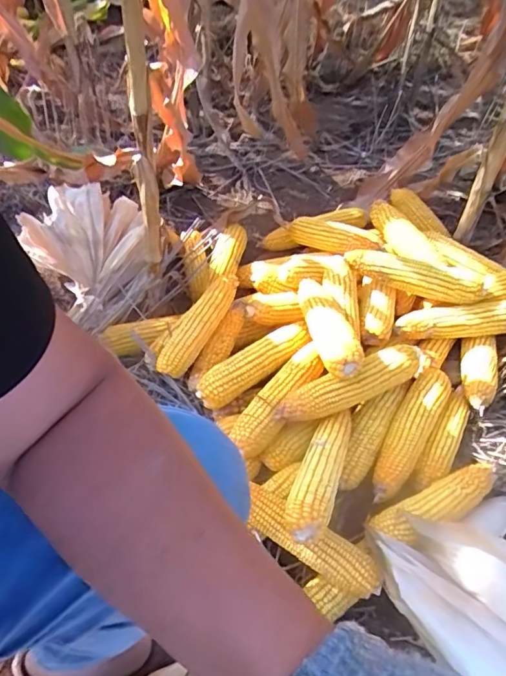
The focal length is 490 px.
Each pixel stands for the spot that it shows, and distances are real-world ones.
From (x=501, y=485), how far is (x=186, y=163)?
0.795 metres

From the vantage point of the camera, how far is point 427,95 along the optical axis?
1.464 metres

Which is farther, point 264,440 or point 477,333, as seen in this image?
point 477,333

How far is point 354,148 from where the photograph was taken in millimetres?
1285

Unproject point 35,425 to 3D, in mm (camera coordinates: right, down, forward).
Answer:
(-127, 51, 288)

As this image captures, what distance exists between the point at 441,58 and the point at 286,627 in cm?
162.9

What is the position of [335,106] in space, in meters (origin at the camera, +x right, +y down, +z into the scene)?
(0.246, -0.683, 1.451)

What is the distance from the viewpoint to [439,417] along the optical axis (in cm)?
76.2

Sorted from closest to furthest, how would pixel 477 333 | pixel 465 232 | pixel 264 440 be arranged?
pixel 264 440 < pixel 477 333 < pixel 465 232

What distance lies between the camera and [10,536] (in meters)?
0.334

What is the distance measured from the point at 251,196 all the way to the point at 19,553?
0.928 metres

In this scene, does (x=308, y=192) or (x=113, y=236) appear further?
(x=308, y=192)

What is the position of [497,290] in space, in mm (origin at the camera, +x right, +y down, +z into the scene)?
(420, -82, 843)

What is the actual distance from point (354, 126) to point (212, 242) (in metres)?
0.687

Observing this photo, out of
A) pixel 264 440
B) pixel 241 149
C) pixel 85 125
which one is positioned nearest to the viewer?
pixel 264 440

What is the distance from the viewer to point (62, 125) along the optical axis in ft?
3.727

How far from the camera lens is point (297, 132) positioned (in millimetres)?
1178

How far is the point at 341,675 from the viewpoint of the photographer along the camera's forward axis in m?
0.193

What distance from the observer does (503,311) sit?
0.819 meters

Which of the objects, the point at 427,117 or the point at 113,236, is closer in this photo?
the point at 113,236

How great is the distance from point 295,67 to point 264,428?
0.945 m

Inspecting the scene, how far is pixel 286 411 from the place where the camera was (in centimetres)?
69.8
